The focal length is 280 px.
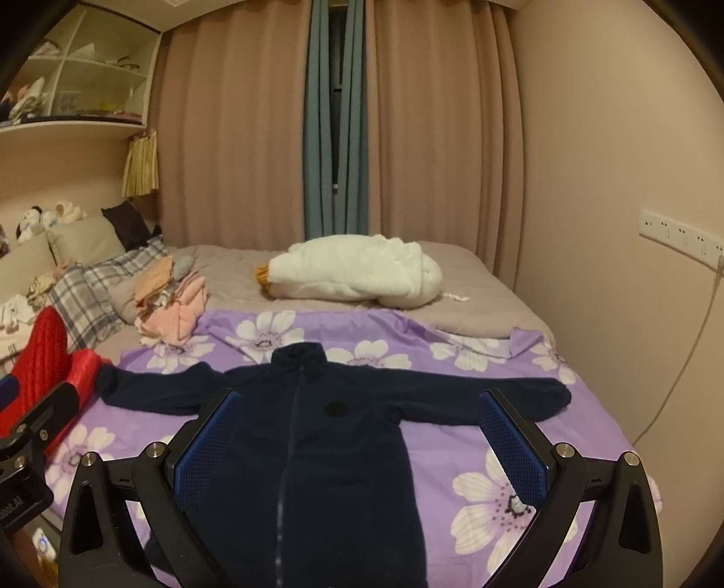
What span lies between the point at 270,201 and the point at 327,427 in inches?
50.14

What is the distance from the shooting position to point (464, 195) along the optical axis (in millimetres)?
1321

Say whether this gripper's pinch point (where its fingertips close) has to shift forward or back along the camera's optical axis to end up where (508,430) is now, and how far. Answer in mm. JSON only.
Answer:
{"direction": "back", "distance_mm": 45}

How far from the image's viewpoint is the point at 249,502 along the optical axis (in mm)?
315

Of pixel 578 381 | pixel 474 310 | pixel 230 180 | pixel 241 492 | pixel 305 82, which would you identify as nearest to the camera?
pixel 241 492

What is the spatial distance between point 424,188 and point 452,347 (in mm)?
957

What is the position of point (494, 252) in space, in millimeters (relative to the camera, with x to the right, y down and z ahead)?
(755, -337, 1438)

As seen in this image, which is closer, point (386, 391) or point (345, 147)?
point (386, 391)

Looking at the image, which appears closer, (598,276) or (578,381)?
(578,381)

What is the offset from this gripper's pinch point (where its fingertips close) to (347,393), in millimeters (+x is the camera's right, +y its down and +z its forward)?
(-31, 132, 426)

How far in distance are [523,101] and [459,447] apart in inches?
68.75

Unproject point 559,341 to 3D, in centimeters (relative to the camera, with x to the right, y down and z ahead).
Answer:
(94.8, 14.5, 109.8)

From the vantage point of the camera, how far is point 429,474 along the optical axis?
0.383m

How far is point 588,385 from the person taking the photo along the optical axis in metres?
0.859

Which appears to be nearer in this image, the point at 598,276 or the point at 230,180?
the point at 598,276

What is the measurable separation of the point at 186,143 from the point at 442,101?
1.450 m

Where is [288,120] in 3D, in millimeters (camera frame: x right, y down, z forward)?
(-384, -997, 1177)

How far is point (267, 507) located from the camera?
0.311 meters

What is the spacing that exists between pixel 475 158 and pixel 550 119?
1.615 ft

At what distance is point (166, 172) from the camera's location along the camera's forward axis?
1233mm

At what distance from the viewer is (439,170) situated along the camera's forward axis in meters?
1.268

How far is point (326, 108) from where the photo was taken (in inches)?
45.25

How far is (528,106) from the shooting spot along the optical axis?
3.379 ft

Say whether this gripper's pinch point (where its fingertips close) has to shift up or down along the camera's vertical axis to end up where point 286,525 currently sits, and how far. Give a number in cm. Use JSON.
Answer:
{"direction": "down", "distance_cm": 25.5}

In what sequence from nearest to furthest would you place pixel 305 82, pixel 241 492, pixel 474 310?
pixel 241 492, pixel 474 310, pixel 305 82

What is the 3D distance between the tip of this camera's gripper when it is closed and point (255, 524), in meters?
0.334

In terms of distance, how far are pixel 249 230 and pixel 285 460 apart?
4.420ft
